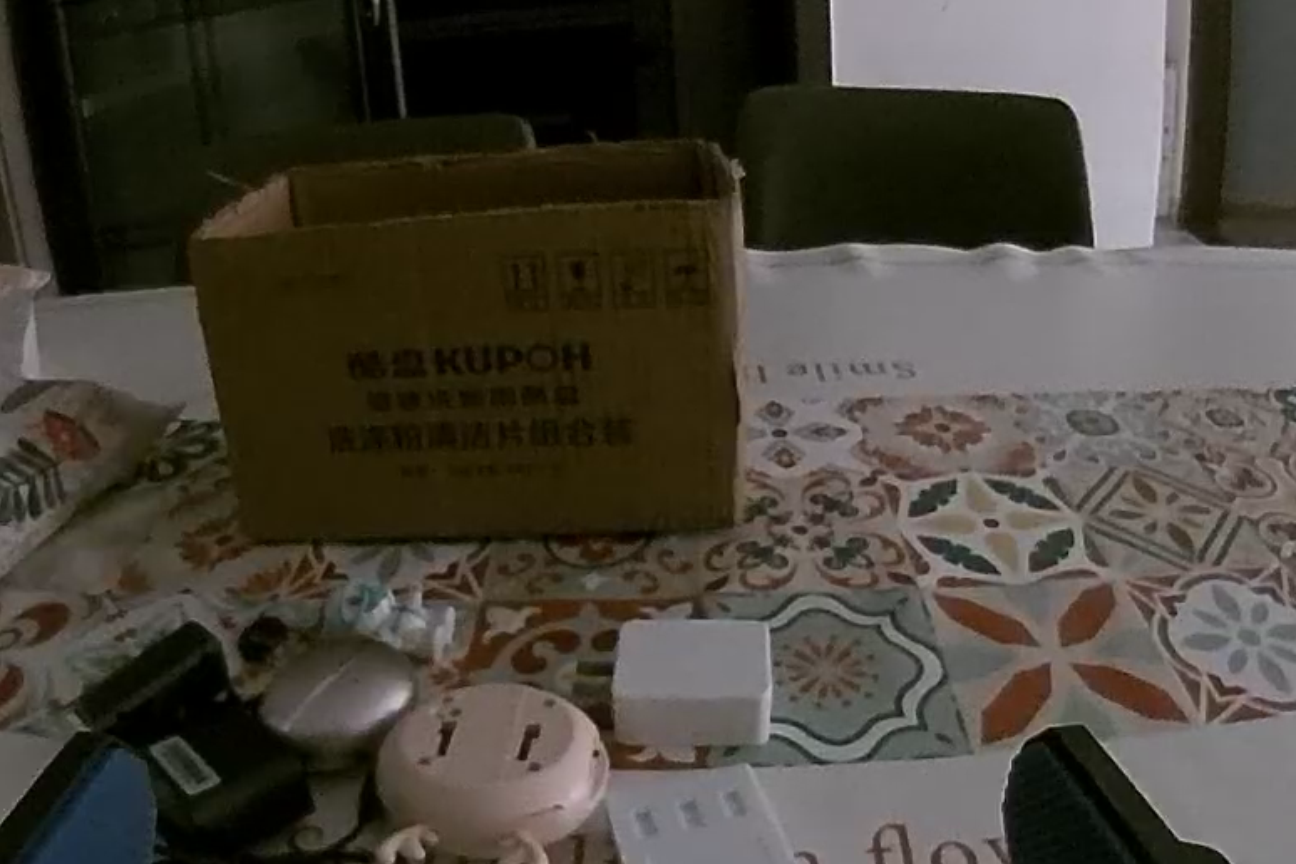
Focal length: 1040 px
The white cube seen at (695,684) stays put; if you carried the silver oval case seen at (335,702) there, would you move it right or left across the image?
right
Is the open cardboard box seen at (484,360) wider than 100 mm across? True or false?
True.
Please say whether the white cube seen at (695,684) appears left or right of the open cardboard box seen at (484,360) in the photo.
right
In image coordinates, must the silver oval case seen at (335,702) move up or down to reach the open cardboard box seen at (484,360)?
up
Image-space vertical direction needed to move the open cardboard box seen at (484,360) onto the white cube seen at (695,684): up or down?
down
